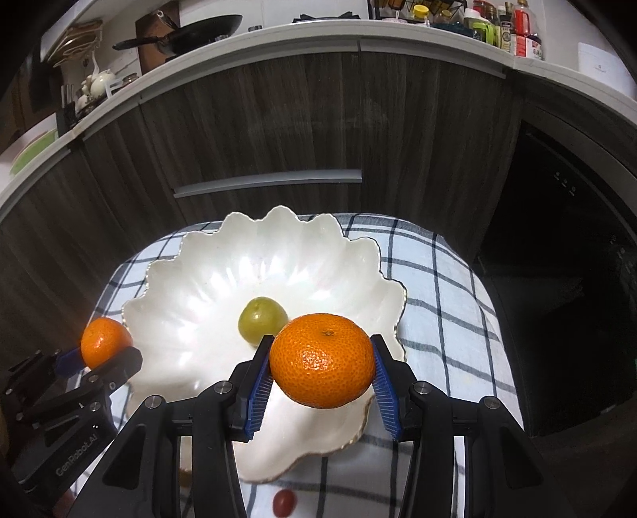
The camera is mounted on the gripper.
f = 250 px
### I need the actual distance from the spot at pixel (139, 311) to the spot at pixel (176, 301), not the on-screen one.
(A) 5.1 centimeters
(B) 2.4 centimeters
(A)

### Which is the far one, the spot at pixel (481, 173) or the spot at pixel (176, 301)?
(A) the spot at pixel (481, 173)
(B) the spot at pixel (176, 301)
(A)

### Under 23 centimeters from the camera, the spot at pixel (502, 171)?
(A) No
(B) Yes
(A)

